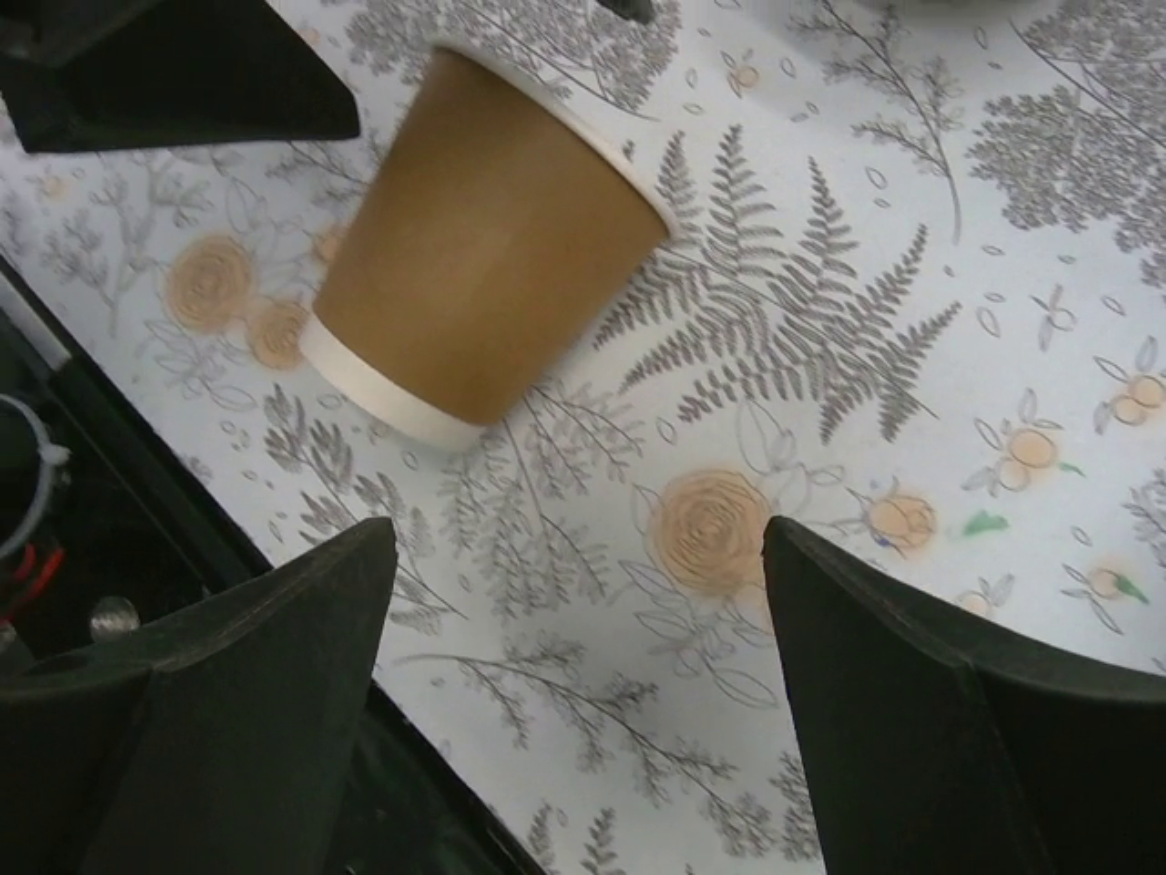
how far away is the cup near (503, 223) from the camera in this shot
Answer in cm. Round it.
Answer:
It's 18 cm away.
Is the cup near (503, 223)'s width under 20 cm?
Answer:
yes
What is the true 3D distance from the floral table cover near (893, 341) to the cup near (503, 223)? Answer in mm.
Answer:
Estimated: 130 mm.
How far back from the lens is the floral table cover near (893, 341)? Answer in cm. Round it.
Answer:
Depth: 23 cm.
